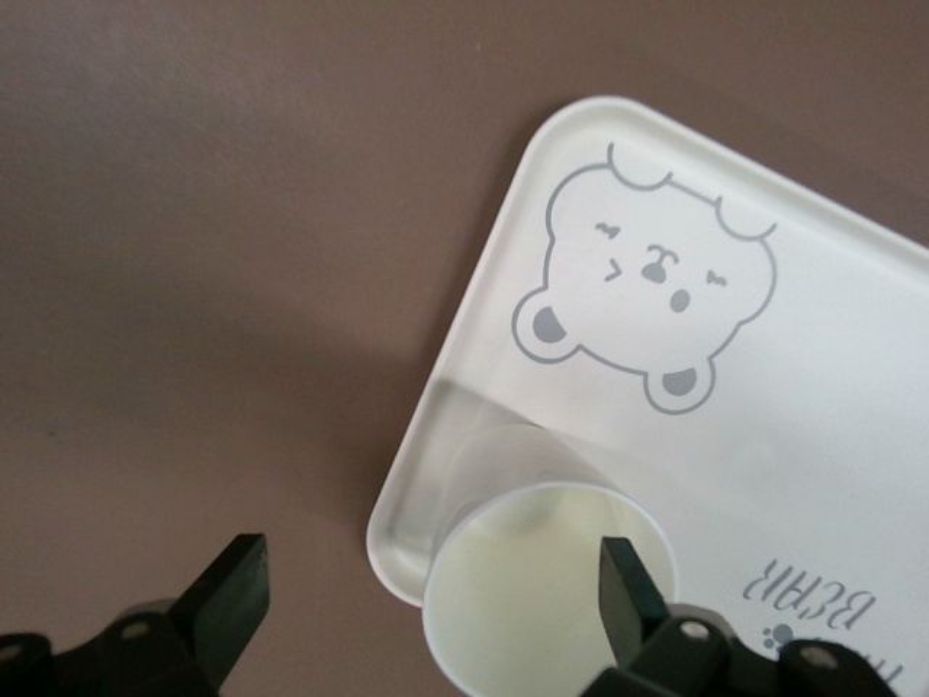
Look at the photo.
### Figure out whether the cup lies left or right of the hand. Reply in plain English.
To bring the tool in line with the cup, nudge it right.

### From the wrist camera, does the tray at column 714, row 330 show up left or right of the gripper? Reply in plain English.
Measured against the claw, the tray lies right.

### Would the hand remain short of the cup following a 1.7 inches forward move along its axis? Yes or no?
no

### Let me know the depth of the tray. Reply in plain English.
Relative to the camera, the tray sits at a depth of 9.3 inches.

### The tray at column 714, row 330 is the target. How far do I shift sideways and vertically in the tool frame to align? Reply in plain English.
The in-plane displacement from the gripper axis to the tray at column 714, row 330 amounts to 4.5 inches to the right and 2.6 inches up.

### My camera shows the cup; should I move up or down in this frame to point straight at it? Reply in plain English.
In the camera picture, the vertical way to aim at the cup is down.

